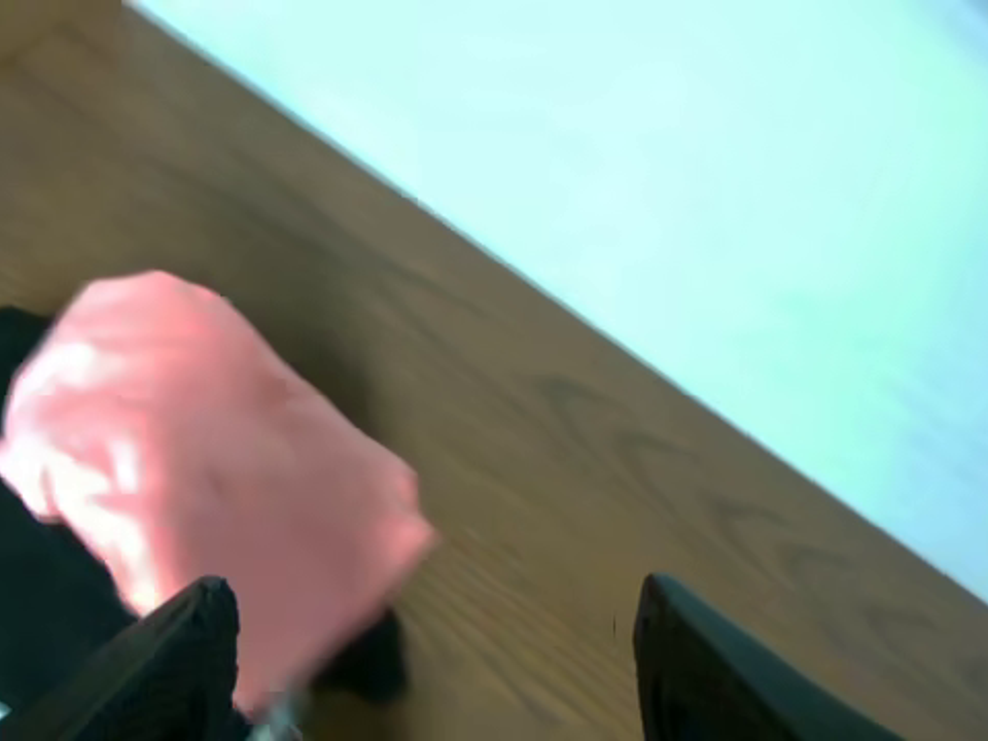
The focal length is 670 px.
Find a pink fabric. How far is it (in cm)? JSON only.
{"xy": [173, 445], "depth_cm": 28.2}
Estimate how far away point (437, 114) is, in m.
0.571
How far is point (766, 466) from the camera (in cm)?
68.2
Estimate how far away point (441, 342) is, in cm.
58.1
